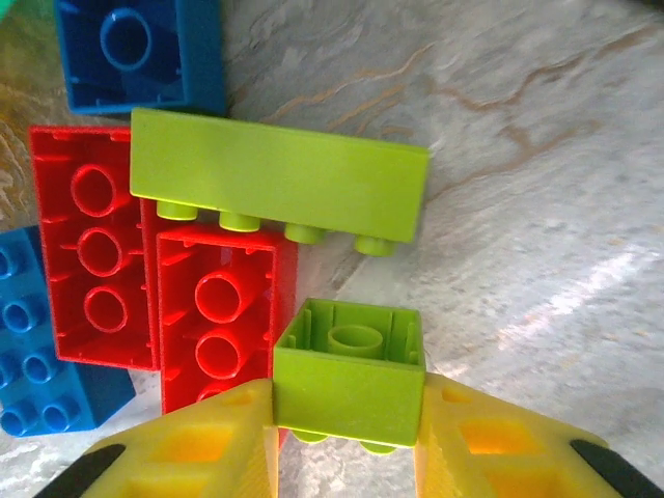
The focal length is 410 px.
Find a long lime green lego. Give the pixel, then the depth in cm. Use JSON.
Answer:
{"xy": [278, 180], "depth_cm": 8.4}

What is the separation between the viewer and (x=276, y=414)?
8.6 cm

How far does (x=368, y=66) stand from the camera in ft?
0.347

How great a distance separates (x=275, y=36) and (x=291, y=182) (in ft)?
0.164

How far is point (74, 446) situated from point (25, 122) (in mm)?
116

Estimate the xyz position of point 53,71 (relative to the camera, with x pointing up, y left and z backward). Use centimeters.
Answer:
(5.4, 8.5, -12.1)

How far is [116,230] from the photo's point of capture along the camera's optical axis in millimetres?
105

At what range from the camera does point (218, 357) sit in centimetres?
10.7

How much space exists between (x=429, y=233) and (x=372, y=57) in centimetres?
4.9

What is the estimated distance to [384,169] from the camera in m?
0.080

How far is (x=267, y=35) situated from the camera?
10.8cm

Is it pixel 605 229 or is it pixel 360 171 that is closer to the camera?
pixel 360 171

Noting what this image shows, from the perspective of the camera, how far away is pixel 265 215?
8.6 cm

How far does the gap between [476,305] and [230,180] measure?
0.243 ft

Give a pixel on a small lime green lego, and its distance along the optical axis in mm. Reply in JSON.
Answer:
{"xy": [350, 376], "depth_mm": 84}

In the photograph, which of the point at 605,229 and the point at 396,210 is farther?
the point at 605,229

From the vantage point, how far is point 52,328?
11.6cm

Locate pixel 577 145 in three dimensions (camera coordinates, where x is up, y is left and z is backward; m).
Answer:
(0.026, -0.060, -0.101)

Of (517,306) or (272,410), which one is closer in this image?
(272,410)
